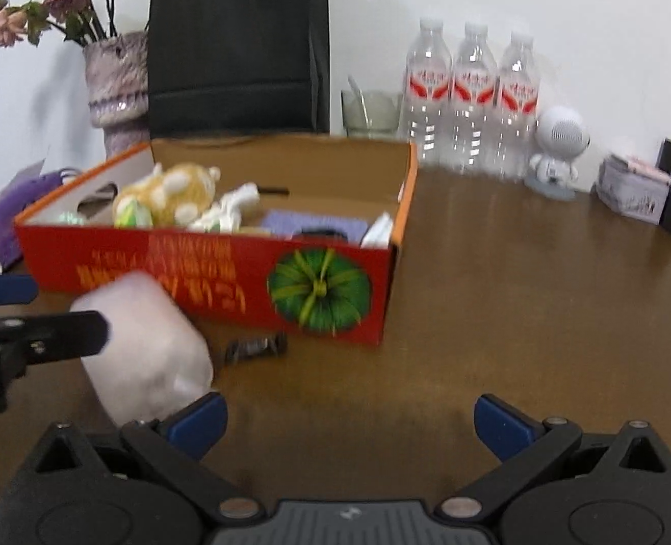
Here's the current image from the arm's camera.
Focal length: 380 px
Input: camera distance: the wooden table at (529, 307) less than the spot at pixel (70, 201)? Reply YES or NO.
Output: YES
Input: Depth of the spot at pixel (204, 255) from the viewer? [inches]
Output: Approximately 8.2 in.
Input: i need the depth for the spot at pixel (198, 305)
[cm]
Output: About 23.5 cm.
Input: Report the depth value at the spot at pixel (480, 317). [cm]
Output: Somewhere near 24.7 cm.
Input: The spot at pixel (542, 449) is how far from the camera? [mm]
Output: Roughly 68 mm.
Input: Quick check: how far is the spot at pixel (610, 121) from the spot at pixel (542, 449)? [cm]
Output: They're about 61.4 cm apart.
